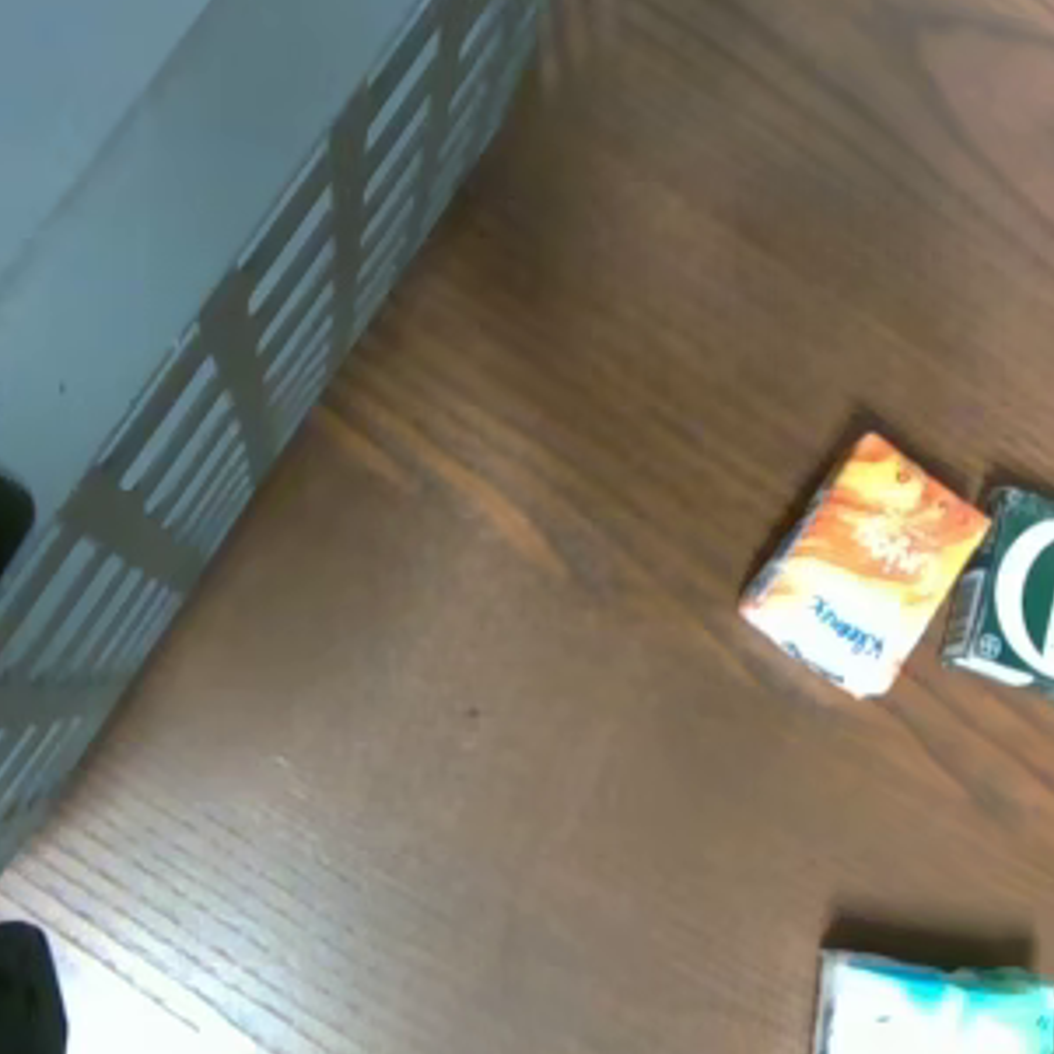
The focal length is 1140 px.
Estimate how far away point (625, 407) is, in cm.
39.7
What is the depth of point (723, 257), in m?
0.411
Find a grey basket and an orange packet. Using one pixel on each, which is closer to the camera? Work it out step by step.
Grey basket: pixel (208, 250), depth ≈ 17.8 cm
Orange packet: pixel (852, 586), depth ≈ 36.9 cm
Compare the depths: 17.8 < 36.9
Answer: grey basket
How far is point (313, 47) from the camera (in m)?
0.184
